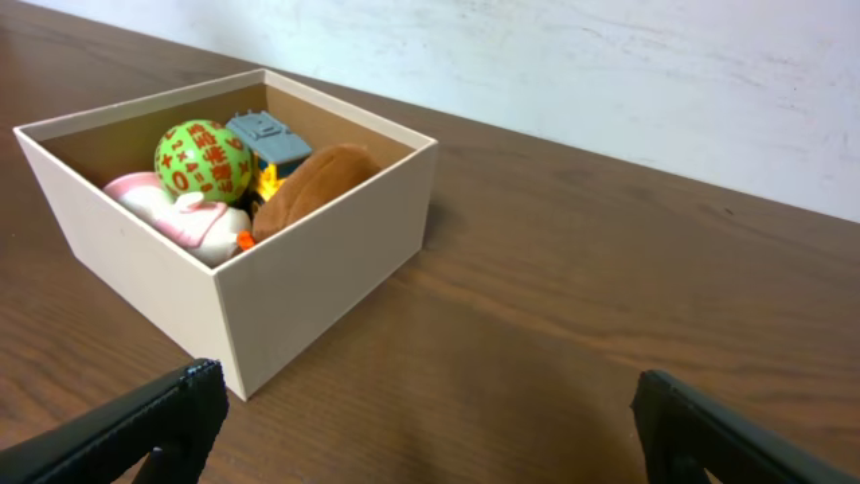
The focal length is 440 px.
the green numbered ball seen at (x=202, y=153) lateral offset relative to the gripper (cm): left: 15.5
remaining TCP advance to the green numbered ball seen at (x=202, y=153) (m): 0.222
